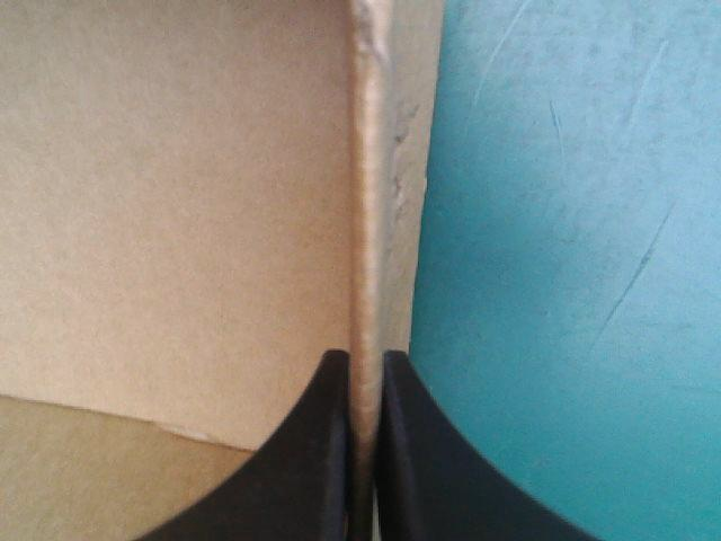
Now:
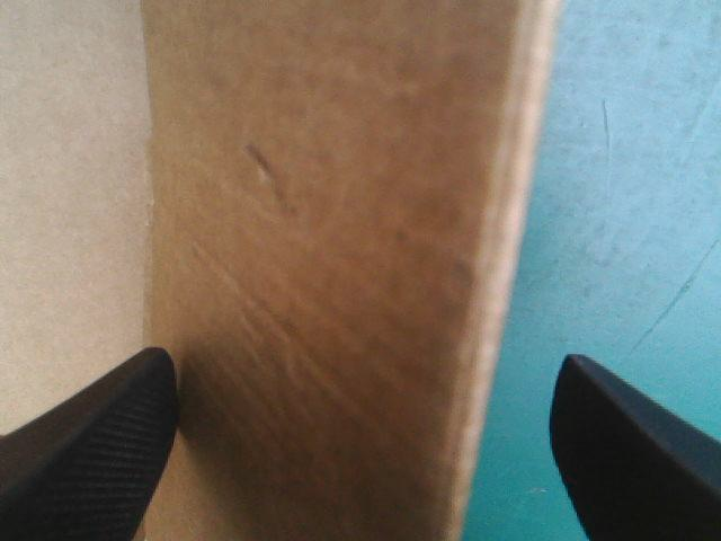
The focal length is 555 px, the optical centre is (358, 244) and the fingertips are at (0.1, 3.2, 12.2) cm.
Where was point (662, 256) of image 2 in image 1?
[620, 231]
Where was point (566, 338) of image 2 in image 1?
[545, 311]
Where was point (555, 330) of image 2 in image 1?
[535, 304]
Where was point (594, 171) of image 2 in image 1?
[550, 161]
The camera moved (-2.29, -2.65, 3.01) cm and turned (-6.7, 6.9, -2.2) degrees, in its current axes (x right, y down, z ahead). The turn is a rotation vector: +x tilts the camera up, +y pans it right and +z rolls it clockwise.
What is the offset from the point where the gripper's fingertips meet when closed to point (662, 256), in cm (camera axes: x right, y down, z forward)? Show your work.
Match in image 1: (620, 231)
Lens distortion: small
Corrected for the turn = (620, 231) rotated by (6.7, -6.9, 2.2) degrees = (546, 176)
Parallax in x = 546 - 662 = -116 px
Pixels from centre = 546 - 358 = 188 px
Depth = (focal length * move right - pixels from centre * move ahead) / parallax = (555 * (-2.29) - 188 * 3.01) / (-116) = (-1270.95 - 565.88) / (-116) = -1836.83 / (-116) = 15.8 cm
Right of the camera = (x - centre x) * depth / focal length = (662 - 358) * 15.8 / 555 = 8.7 cm
Down from the camera = (y - centre y) * depth / focal length = (256 - 244) * 15.8 / 555 = 0.3 cm
From the fingertips = (right, down, depth) - fingertips = (8.7, 0.3, 15.8) - (0.1, 3.2, 12.2) = (8.6, -2.9, 3.6) cm
Between the fingers? no
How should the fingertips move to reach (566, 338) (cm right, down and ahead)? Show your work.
Match in image 1: (545, 311)
Lens distortion: small
Corrected for the turn = (545, 311) rotated by (6.7, -6.9, 2.2) degrees = (471, 250)
Parallax in x = 471 - 566 = -95 px
Pixels from centre = 471 - 358 = 113 px
Depth = (focal length * move right - pixels from centre * move ahead) / parallax = (555 * (-2.29) - 113 * 3.01) / (-95) = (-1270.95 - 340.13) / (-95) = -1611.08 / (-95) = 17.0 cm
Right of the camera = (x - centre x) * depth / focal length = (566 - 358) * 17.0 / 555 = 6.4 cm
Down from the camera = (y - centre y) * depth / focal length = (338 - 244) * 17.0 / 555 = 2.9 cm
From the fingertips = (right, down, depth) - fingertips = (6.4, 2.9, 17.0) - (0.1, 3.2, 12.2) = (6.3, -0.3, 4.8) cm
Between the fingers? no
